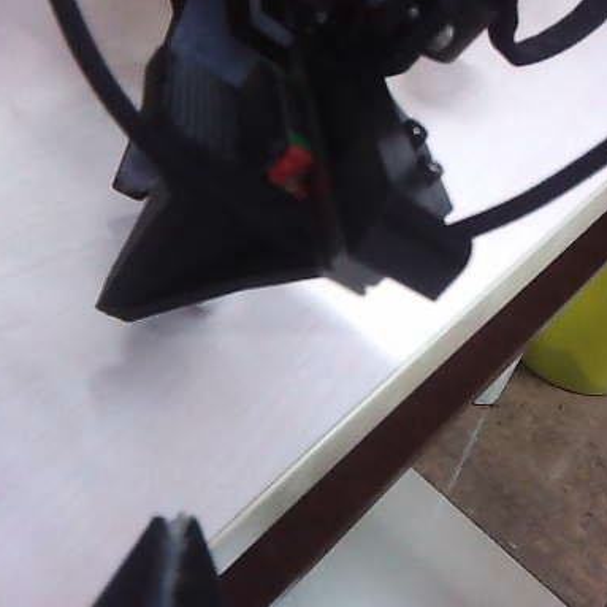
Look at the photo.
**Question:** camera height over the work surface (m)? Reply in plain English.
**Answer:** It's 0.168 metres up.

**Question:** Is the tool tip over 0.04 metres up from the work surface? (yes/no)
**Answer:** Yes.

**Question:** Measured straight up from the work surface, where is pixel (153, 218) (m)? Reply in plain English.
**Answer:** Its height is 0.047 metres.

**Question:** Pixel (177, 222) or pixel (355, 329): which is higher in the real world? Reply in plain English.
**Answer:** It's pixel (177, 222).

